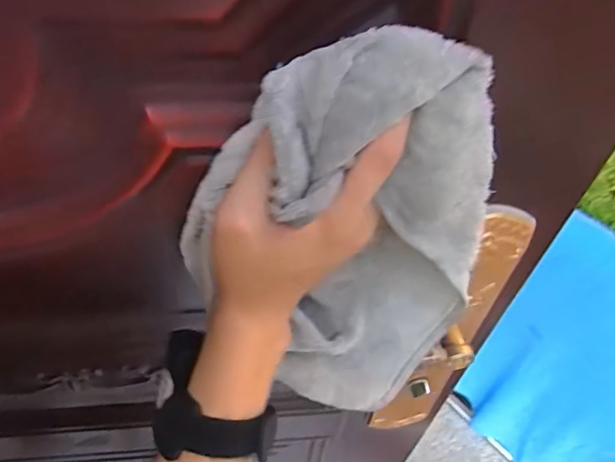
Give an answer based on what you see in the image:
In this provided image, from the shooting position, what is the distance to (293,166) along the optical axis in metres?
0.238

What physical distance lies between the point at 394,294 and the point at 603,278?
54.4cm

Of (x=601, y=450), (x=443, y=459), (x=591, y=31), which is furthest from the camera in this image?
(x=443, y=459)

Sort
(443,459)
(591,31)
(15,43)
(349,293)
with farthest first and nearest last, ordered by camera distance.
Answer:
(443,459), (591,31), (349,293), (15,43)

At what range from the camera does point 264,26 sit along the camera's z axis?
0.246 metres

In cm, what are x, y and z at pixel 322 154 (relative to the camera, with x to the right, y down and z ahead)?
(0.7, -3.4, 23.5)

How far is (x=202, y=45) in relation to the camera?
24.9 centimetres

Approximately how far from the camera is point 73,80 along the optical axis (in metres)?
0.255

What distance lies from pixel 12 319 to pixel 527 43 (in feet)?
1.728

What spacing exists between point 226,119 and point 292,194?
67 millimetres

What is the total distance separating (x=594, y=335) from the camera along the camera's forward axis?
846 mm

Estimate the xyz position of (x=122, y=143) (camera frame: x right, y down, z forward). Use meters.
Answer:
(-0.098, -0.046, 0.283)

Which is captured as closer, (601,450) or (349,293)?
(349,293)

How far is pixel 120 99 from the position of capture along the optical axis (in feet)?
0.868

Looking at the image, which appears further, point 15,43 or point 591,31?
point 591,31

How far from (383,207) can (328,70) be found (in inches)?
3.13

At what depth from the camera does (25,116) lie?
0.266 metres

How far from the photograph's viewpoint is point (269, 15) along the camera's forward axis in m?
0.241

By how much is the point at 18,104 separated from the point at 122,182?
2.54 inches

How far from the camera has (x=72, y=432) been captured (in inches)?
23.11

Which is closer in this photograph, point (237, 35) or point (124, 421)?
point (237, 35)

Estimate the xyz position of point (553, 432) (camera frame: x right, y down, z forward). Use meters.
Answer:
(0.487, 0.399, 1.053)

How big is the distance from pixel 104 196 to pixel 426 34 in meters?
0.199
